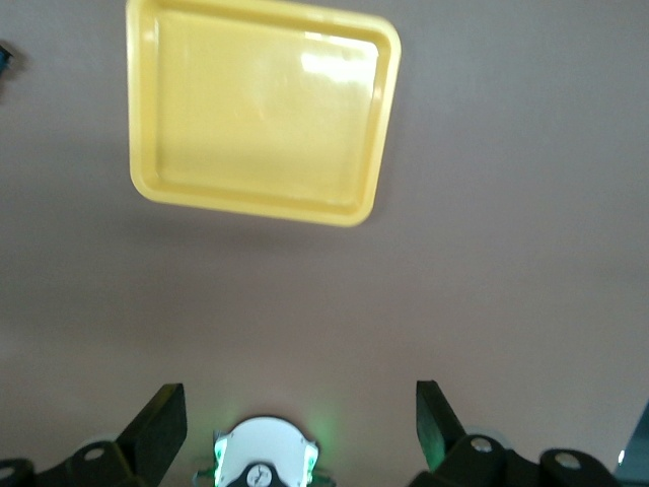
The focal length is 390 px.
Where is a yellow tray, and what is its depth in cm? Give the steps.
Position in the image: (260, 98)
Opposite edges: (129, 89), (386, 123)
Size in the image = √((386 − 129)² + (123 − 89)²) = 259 px
Actual size ≈ 32.9 cm
Depth = focal length × actual size / size in the image = 390 × 32.9 / 259 = 49.5 cm
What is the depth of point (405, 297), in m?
0.616
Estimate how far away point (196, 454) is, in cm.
72.1
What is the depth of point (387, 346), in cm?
64.7
